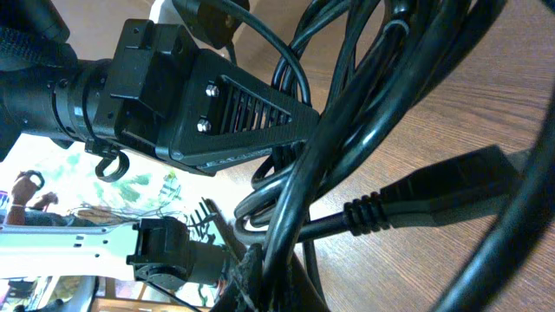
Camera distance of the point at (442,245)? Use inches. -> Around 10.4 in.
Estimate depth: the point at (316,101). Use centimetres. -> Its depth is about 48.5 cm.
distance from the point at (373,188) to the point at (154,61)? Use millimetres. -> They're about 283 mm apart.
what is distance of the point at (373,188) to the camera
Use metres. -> Close to 0.341 m.
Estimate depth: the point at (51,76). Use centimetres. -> Estimated at 16.8 cm.
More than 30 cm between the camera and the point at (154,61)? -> no
